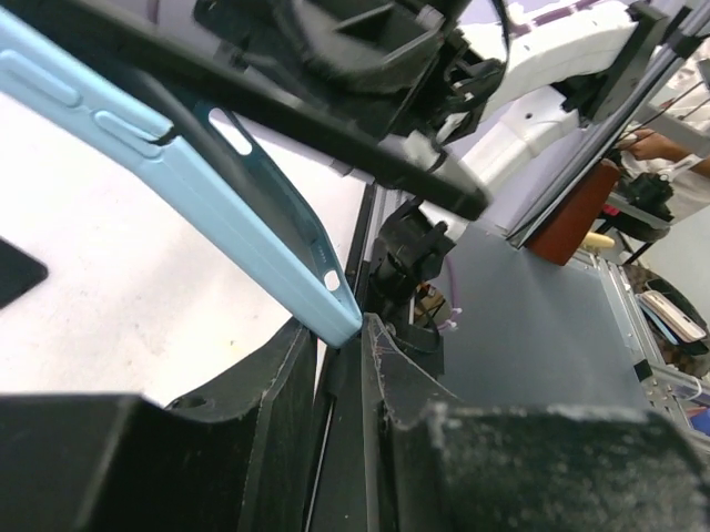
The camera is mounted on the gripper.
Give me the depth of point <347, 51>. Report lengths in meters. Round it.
The camera is 0.14m from point <347, 51>.
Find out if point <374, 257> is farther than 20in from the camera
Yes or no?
Yes
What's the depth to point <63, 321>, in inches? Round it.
I'd estimate 17in.
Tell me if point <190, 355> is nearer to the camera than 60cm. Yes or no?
Yes
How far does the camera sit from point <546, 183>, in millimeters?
Point <546, 183> sits about 787mm away.
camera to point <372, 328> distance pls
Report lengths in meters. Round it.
That's 0.12m.
